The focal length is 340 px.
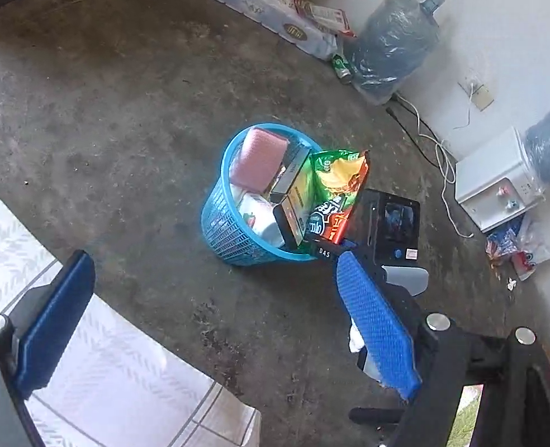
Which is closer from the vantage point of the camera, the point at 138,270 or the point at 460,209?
the point at 138,270

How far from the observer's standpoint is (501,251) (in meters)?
1.356

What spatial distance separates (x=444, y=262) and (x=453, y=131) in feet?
2.110

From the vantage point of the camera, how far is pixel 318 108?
1.059 m

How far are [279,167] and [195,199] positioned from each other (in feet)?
0.715

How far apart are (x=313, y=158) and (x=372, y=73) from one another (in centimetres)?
73.0

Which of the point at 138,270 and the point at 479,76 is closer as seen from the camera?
the point at 138,270

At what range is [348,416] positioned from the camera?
2.435ft

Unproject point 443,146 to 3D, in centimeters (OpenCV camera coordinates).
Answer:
(82.1, -32.9, 148.3)

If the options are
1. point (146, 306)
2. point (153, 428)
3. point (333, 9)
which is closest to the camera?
point (153, 428)

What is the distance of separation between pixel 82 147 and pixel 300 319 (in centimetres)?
60.4

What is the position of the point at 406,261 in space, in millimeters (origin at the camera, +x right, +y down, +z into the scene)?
(157, 48, 387)

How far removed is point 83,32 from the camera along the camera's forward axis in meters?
0.690

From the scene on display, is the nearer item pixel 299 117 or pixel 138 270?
pixel 138 270

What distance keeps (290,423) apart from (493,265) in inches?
49.75

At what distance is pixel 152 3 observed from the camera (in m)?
0.854

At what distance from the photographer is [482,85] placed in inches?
47.16

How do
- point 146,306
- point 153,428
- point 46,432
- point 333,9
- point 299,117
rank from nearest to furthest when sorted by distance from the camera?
point 46,432 → point 153,428 → point 146,306 → point 299,117 → point 333,9

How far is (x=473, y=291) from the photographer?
122.4cm

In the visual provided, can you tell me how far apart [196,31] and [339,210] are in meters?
0.738

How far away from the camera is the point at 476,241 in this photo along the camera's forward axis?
1.370m

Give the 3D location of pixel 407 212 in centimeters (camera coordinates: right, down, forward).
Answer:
(17.0, -0.9, 41.8)

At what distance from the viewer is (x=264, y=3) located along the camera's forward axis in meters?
1.007
